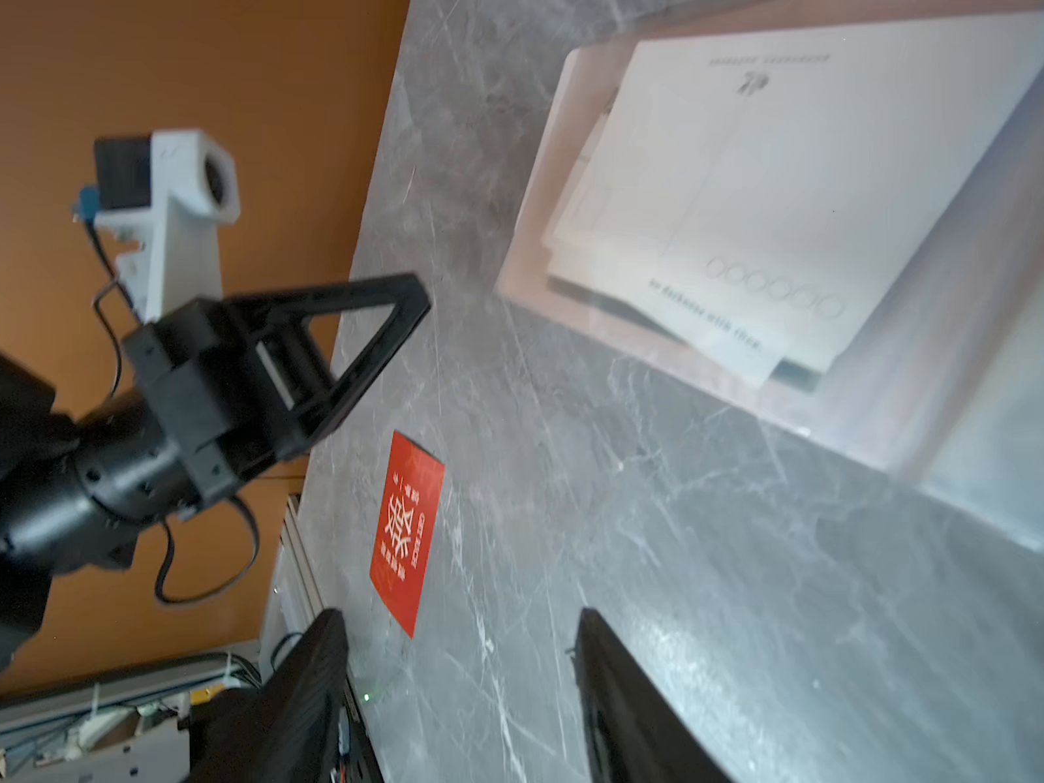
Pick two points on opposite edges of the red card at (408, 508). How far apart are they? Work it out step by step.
Physical size ≈ 14.3 cm
Edge pixels: (390, 610), (420, 448)
Size in the image = √((420 − 390)² + (610 − 448)²) = 165 px
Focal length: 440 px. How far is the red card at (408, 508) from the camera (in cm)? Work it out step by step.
Distance = focal length × physical size / size in the image = 440 × 14.3 / 165 = 38.1 cm
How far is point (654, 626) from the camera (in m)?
0.20
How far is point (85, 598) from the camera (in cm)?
58.5
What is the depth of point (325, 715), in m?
0.08
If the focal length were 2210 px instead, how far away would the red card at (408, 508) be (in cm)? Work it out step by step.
Distance = focal length × physical size / size in the image = 2210 × 14.3 / 165 = 191.5 cm
